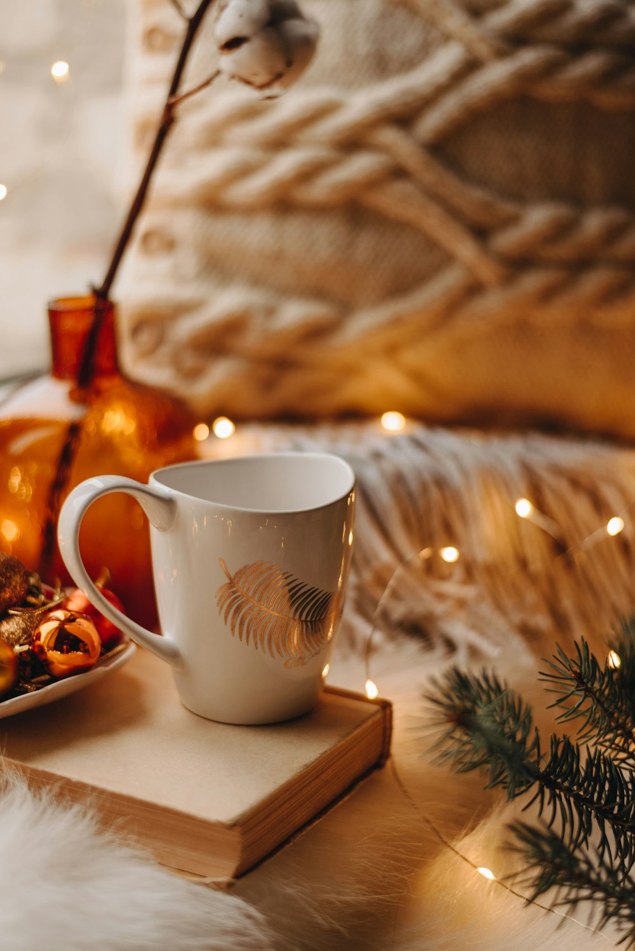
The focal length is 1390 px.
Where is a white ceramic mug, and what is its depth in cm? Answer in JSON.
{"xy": [237, 576], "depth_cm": 56.1}
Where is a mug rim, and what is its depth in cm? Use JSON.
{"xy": [256, 458], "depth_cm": 63.3}
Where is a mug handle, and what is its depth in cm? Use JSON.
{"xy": [76, 565], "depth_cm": 56.2}
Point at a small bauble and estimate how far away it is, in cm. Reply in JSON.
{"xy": [66, 643], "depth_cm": 57.9}
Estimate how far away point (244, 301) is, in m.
0.84
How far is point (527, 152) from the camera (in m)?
0.80
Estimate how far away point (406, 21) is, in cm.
79.3
